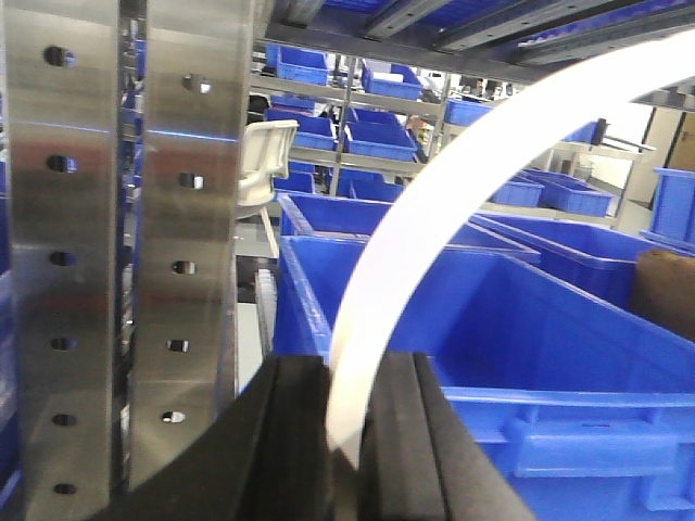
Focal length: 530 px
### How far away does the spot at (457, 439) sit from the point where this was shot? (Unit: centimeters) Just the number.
8.7

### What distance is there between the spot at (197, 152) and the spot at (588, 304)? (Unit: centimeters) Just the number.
45.1

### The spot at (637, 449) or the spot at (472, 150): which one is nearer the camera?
spot at (472, 150)

